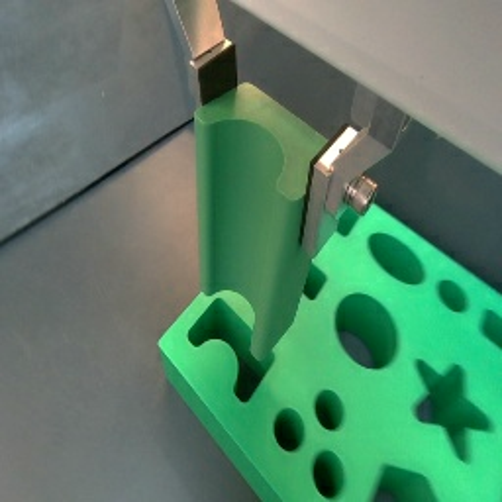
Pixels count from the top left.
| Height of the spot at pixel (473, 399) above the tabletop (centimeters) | 5.0 |
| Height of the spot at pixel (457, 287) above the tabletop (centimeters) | 4.9 |
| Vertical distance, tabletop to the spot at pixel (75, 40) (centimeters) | 8.8 |
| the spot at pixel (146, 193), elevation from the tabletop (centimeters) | 0.0 |
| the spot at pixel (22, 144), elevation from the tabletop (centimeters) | 4.6 |
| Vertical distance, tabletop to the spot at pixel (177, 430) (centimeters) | 0.0 |
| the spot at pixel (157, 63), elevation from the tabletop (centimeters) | 5.1 |
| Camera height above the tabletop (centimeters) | 26.7 |
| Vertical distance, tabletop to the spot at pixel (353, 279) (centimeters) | 5.0 |
